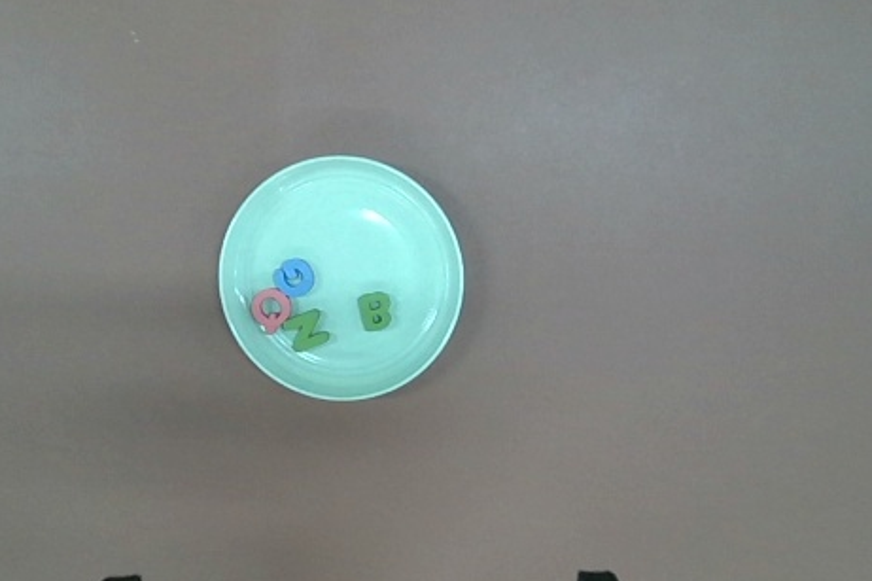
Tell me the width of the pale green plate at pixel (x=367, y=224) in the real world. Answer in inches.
About 7.9 in, judging by the image.

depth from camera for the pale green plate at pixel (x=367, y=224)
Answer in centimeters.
Close to 60.5 cm.

